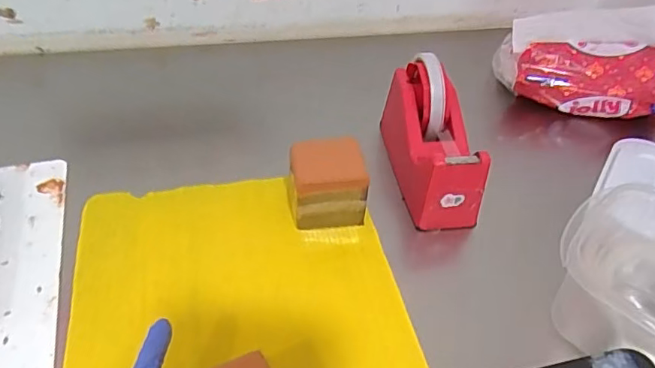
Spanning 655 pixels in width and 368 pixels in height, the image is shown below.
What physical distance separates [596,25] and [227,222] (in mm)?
440

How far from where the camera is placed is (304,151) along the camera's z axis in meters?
0.457

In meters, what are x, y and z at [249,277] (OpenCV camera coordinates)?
(-0.063, 0.076, 0.426)

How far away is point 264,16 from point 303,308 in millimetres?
412

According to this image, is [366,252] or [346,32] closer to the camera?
[366,252]

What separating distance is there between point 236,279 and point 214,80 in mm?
380

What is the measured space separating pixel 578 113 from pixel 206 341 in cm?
47.4

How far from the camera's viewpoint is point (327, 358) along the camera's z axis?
380 millimetres

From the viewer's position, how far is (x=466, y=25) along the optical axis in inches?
29.30

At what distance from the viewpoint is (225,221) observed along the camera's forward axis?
1.513 feet

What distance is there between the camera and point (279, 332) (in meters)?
0.393

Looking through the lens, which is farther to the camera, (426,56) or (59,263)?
(426,56)

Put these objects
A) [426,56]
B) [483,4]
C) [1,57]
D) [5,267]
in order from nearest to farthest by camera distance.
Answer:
[5,267], [426,56], [1,57], [483,4]

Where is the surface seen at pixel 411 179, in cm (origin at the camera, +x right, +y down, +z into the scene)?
(7.8, -0.4, 49.0)

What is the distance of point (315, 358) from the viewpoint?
0.380 meters

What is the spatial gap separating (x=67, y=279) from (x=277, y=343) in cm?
17.7

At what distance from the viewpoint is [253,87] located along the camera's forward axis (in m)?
0.749

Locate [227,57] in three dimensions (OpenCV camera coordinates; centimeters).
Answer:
(-13.7, -17.2, 71.5)

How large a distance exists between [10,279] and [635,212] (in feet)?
1.829

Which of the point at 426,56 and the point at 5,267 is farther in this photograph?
the point at 426,56

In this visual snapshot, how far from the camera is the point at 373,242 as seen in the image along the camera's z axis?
459 millimetres

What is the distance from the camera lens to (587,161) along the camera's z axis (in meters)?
0.609

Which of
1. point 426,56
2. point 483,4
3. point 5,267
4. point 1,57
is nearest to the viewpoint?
point 5,267
